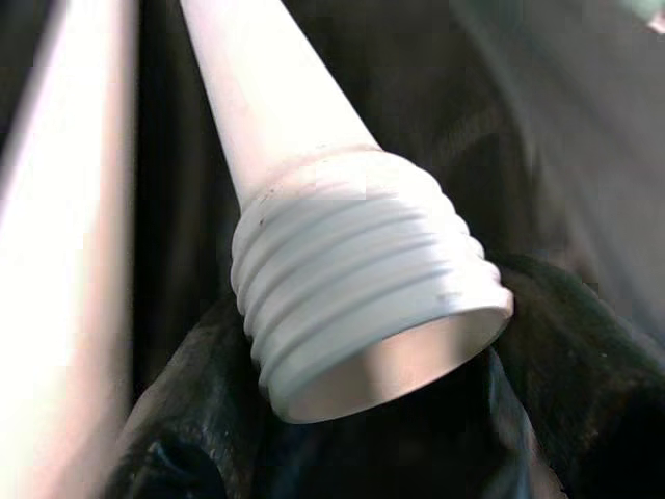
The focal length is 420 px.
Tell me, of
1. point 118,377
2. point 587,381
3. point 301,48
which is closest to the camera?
point 587,381

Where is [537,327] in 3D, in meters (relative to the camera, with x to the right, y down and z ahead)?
(0.035, 0.014, 0.071)

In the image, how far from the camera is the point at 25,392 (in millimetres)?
71

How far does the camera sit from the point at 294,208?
0.226 feet

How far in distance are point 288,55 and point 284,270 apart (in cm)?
7.1

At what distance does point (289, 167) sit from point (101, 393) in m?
0.056

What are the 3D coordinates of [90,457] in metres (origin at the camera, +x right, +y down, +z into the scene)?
(-0.041, 0.036, 0.071)

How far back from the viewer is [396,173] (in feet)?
0.247

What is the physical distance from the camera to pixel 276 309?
65 mm

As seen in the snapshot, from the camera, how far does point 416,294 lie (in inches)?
2.40

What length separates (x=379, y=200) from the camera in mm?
68

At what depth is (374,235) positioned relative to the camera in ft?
0.212

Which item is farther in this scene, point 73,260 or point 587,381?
point 73,260

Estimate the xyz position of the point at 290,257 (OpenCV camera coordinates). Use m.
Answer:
(-0.007, 0.002, 0.065)

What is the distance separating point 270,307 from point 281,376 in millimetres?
11

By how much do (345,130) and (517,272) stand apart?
47mm

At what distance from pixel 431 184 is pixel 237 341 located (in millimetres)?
45

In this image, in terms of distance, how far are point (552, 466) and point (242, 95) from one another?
3.89 inches

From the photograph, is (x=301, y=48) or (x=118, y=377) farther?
(x=301, y=48)

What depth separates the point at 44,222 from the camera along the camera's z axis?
90 mm

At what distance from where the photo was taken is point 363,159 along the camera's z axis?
0.077m

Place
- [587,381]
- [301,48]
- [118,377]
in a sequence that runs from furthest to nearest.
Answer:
[301,48]
[118,377]
[587,381]
